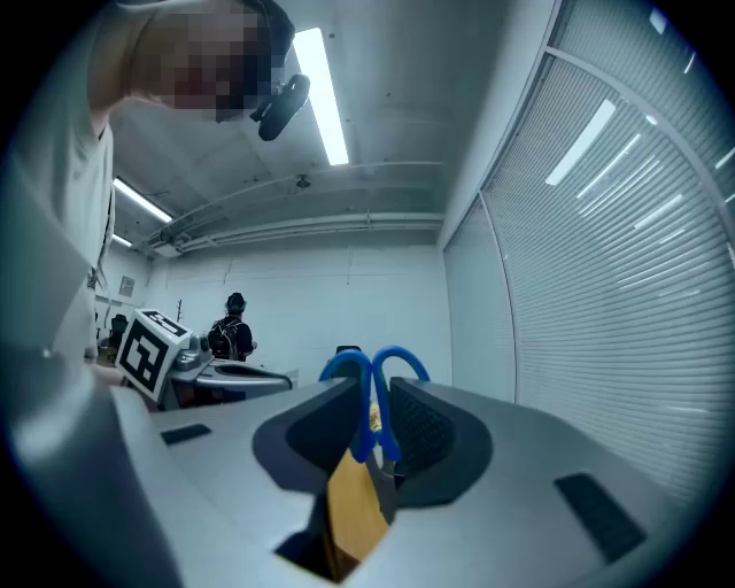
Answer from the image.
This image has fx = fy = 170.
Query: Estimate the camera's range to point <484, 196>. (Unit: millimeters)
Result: 1150 millimeters
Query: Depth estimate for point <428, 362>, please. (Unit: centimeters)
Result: 206.6 centimeters
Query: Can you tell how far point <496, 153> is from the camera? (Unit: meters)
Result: 0.845 meters
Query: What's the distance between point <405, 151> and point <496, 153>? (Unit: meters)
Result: 1.577 meters
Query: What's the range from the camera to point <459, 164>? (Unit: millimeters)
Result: 1460 millimeters
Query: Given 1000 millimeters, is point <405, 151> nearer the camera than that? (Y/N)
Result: N
